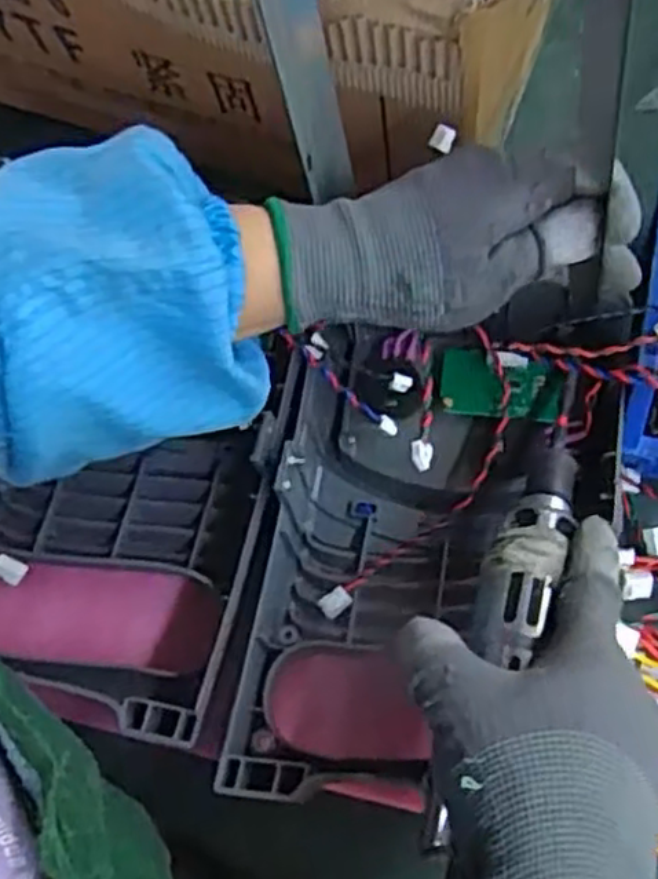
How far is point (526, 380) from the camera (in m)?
0.450
